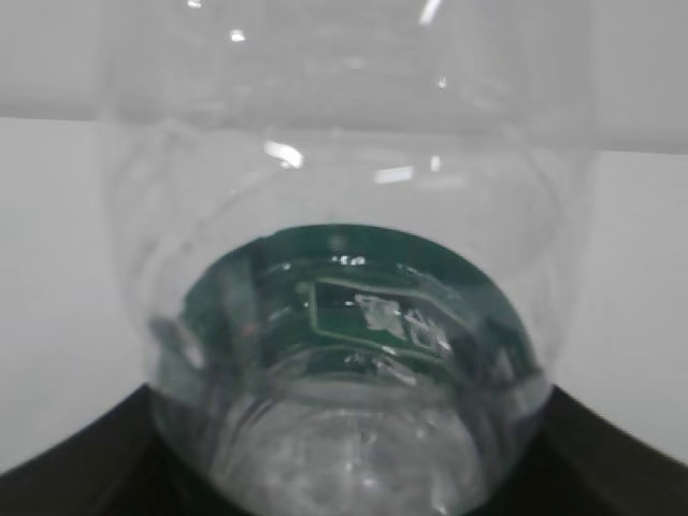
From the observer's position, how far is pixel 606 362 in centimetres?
17.9

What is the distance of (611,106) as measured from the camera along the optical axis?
31.9 centimetres

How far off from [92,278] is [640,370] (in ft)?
0.689

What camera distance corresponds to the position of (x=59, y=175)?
0.299m

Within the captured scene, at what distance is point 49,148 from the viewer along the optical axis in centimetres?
32.8

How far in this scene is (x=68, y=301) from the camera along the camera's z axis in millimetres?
210

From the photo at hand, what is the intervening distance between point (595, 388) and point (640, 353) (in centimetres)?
2.6

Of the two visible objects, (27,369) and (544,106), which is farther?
(544,106)

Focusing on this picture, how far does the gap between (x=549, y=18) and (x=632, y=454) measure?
280mm

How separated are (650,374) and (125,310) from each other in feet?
0.619

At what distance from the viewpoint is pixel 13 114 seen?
386mm

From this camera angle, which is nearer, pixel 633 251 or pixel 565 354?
pixel 565 354

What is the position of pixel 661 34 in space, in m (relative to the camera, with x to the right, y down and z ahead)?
(0.171, -0.111, 0.289)

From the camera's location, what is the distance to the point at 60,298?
21.2cm

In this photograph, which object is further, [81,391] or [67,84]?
[67,84]

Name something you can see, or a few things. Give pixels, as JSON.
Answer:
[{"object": "bottle", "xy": [344, 323]}]

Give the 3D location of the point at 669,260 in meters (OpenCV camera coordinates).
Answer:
(0.137, 0.009, 0.226)

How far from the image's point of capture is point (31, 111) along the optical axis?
0.382 m
